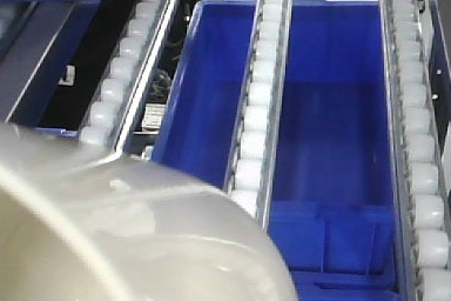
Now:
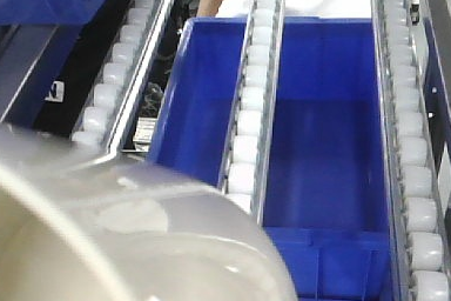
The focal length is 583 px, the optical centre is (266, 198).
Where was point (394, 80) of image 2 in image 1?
[399, 55]
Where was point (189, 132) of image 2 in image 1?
[199, 112]
